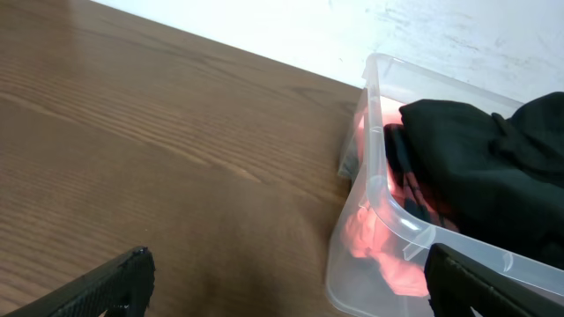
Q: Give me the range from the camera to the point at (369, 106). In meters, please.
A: 0.246
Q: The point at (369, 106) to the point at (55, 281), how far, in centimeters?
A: 27.6
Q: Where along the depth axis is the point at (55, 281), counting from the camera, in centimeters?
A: 20.3
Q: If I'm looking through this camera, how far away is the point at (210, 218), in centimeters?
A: 27.5
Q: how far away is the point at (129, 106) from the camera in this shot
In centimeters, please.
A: 36.6
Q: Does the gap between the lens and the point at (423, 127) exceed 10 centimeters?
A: yes
